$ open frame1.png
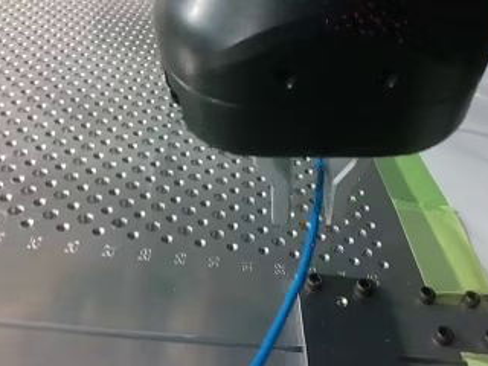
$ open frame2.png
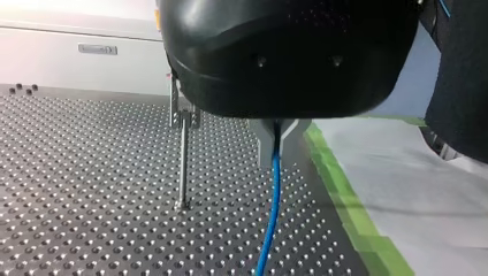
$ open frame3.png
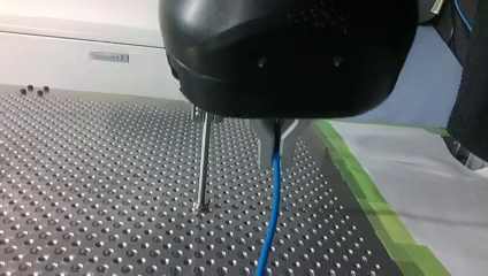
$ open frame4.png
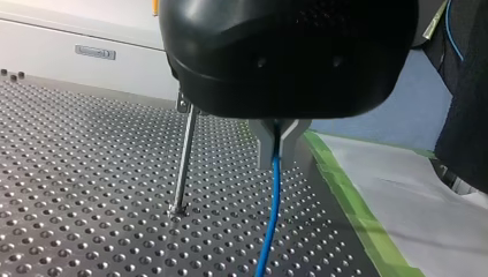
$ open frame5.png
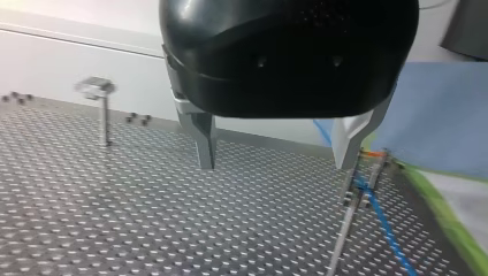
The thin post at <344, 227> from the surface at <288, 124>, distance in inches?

32.6 in

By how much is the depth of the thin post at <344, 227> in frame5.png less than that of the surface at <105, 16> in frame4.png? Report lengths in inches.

36.1 in

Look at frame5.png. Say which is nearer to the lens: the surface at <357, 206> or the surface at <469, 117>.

The surface at <357, 206>

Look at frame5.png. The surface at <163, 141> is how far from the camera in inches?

25.1 in

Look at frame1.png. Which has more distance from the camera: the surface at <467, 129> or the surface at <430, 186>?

The surface at <467, 129>

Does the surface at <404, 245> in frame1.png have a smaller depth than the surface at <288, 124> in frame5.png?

Yes

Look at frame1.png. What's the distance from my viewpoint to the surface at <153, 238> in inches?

11.1 in

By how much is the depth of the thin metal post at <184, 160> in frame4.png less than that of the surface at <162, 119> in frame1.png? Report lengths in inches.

2.8 in

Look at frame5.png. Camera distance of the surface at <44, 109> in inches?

26.6 in

